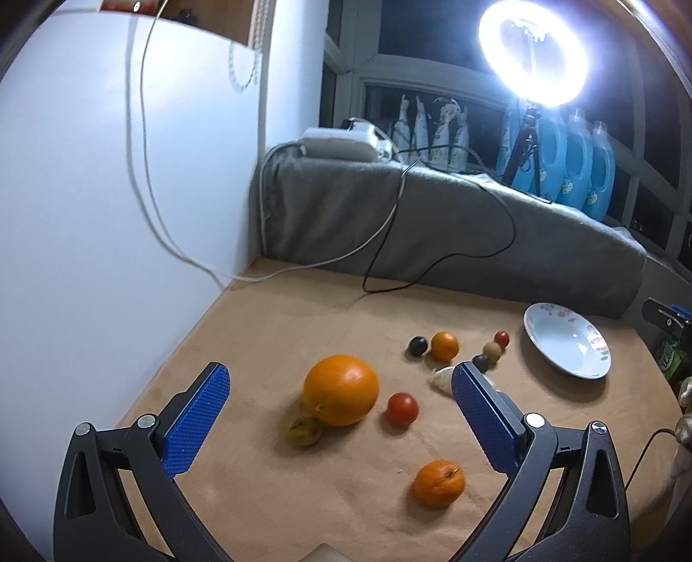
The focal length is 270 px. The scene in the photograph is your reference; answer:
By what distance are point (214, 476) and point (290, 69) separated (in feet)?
2.038

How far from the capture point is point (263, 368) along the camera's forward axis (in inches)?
10.76

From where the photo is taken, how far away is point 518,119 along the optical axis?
1.261 feet

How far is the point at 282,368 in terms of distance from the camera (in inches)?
10.88

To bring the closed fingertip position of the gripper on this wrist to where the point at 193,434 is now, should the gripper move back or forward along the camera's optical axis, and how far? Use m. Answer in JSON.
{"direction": "back", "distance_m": 0.061}

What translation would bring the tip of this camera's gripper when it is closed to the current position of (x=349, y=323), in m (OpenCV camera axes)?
(0.012, 0.014, 0.221)

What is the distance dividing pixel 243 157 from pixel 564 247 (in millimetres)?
557

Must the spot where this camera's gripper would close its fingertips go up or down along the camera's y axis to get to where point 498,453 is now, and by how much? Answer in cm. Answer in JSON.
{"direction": "down", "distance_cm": 1.7}

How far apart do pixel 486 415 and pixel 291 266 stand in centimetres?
42.8

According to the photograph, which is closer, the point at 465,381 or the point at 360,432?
the point at 465,381

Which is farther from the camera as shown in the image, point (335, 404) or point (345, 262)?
point (345, 262)

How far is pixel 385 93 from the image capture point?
0.880 m

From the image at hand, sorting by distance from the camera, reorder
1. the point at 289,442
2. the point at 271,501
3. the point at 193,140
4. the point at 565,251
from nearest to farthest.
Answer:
1. the point at 271,501
2. the point at 289,442
3. the point at 193,140
4. the point at 565,251

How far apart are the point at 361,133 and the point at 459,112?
57.0 centimetres

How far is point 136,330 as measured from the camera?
0.210 m

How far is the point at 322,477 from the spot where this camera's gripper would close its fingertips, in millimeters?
128

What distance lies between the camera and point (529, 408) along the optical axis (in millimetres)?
224

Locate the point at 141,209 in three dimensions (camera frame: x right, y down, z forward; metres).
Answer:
(-0.193, -0.075, 0.196)

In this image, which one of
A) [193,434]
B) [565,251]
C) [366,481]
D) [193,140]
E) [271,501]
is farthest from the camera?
[565,251]

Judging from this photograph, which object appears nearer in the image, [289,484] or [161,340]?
[289,484]

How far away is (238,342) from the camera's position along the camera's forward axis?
302 millimetres

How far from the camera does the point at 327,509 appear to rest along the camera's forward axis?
0.150m

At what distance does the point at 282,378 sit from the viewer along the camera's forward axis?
26.5cm

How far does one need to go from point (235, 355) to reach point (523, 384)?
0.352 metres

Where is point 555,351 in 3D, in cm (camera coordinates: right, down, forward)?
(32.3, 9.8, 29.3)

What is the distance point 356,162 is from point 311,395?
336 mm

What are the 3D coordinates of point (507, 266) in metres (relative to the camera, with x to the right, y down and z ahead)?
(0.286, -0.035, 0.391)
